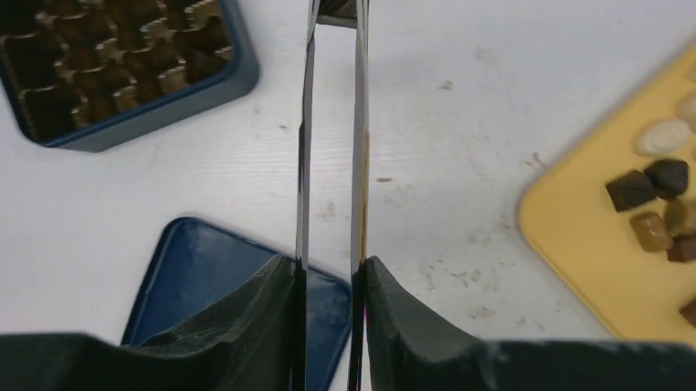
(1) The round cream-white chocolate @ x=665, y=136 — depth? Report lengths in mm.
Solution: The estimated depth of the round cream-white chocolate @ x=665, y=136 from the camera is 300 millimeters.
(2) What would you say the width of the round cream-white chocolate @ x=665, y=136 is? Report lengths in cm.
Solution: The round cream-white chocolate @ x=665, y=136 is approximately 2.5 centimeters in width.
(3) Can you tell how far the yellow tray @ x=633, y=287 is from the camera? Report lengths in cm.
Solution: Along the camera's viewing axis, the yellow tray @ x=633, y=287 is 32.3 centimeters out.
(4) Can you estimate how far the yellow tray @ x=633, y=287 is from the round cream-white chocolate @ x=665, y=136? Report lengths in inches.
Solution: The yellow tray @ x=633, y=287 lies at a distance from the round cream-white chocolate @ x=665, y=136 of about 4.8 inches.
